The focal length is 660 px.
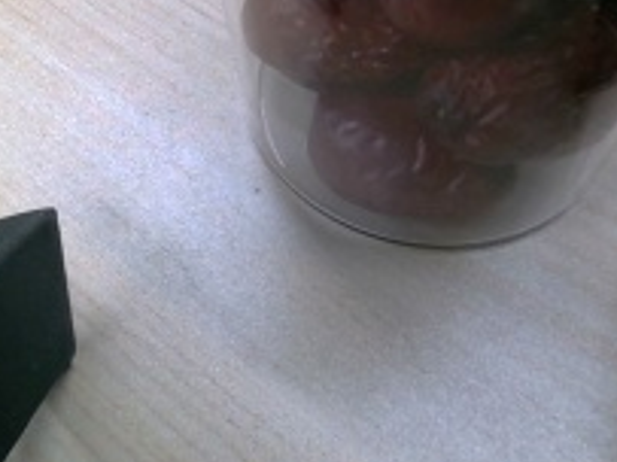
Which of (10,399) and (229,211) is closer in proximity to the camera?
(10,399)

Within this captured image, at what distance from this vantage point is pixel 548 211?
100 millimetres

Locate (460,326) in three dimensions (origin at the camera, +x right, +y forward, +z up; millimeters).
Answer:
(23, 98, -14)

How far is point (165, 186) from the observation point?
0.359 ft

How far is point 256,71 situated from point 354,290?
0.037 meters

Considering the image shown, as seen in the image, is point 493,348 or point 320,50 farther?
point 493,348

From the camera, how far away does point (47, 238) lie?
0.080 meters

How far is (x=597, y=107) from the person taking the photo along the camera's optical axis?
7.7cm

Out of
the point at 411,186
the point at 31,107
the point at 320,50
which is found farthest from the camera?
the point at 31,107

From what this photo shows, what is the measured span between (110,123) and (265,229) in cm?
3.4

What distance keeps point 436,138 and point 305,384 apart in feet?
0.137

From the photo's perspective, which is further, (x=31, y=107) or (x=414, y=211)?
(x=31, y=107)

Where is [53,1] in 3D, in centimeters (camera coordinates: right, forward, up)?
(-4.9, 12.7, 4.4)

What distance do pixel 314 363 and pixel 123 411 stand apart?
0.028m

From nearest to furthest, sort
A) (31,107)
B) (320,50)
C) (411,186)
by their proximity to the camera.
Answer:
(320,50)
(411,186)
(31,107)

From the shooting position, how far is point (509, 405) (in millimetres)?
94

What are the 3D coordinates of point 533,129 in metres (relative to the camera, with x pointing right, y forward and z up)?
(0.025, 0.073, 0.012)

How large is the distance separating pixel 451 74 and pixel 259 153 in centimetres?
5.2

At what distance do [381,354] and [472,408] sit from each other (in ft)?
0.048

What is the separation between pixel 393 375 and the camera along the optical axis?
0.315 feet

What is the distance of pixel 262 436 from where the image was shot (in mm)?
93

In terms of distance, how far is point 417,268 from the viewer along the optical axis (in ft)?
0.335

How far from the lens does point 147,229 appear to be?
0.349 ft
